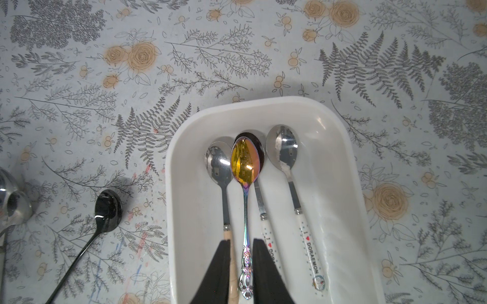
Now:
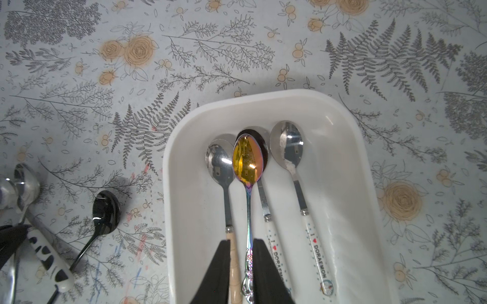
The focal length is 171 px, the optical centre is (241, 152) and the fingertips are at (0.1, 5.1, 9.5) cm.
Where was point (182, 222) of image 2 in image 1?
[182, 219]
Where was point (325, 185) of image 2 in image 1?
[317, 185]
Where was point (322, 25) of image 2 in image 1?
[316, 35]
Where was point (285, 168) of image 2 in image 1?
[280, 169]
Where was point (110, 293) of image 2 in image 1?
[111, 289]
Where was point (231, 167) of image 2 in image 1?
[230, 168]
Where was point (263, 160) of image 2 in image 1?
[259, 162]
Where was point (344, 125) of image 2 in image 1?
[334, 130]
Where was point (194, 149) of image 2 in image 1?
[194, 151]
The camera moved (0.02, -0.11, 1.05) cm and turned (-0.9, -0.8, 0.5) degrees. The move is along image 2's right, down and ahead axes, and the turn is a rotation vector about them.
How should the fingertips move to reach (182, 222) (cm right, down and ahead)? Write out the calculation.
In image 1: (182, 219)
Lens distortion: small
Corrected for the turn = (182, 219) rotated by (0.9, 0.8, -0.5) degrees = (186, 216)
Disparity in y = 216 - 222 = -6 px, too small to triangulate
Depth ≈ 15.2 cm
Right of the camera ≈ -5.3 cm
Down from the camera ≈ 5.8 cm
From the fingertips = (right, down, depth) - fingertips = (-5.3, 5.8, 15.2) - (0.1, 5.1, 9.5) = (-5.4, 0.7, 5.7) cm
Between the fingers? no
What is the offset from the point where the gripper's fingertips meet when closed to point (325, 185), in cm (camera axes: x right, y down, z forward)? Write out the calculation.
In image 1: (317, 185)
Lens distortion: small
Corrected for the turn = (317, 185) rotated by (0.9, 0.8, -0.5) degrees = (320, 182)
Disparity in x = 320 - 325 = -5 px, too small to triangulate
Depth ≈ 18.5 cm
Right of the camera ≈ 9.1 cm
Down from the camera ≈ 3.4 cm
From the fingertips = (right, down, depth) - fingertips = (9.1, 3.4, 18.5) - (0.1, 5.1, 9.5) = (9.0, -1.7, 9.0) cm
Between the fingers? no
